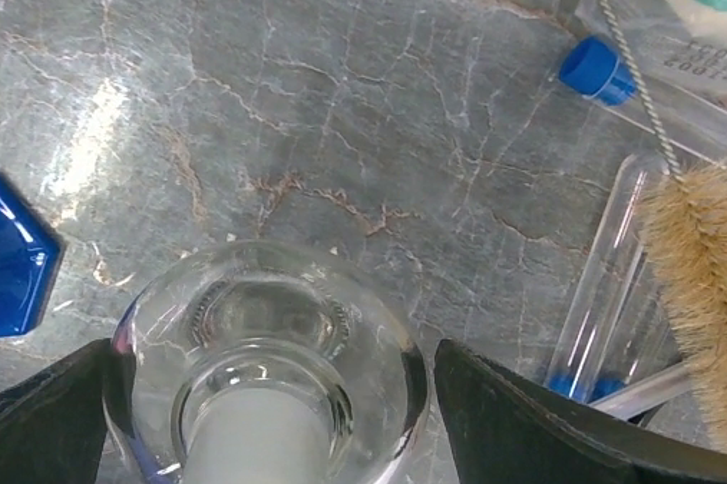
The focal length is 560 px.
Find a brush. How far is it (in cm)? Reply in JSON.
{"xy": [701, 294], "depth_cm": 14.1}
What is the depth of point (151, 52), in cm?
15.7
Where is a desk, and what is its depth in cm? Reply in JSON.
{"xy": [257, 57], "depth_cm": 15.7}
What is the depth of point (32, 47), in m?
0.158
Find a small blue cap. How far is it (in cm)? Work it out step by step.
Position in the image: (594, 69)
Edge pixels: (570, 53), (633, 95)
Apparent span = √((633 − 570)² + (95 − 53)²) = 76 px
Physical span ≈ 2.0 cm
Depth = focal length × physical span / apparent span = 560 × 2.0 / 76 = 14.7 cm
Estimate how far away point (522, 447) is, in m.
0.096
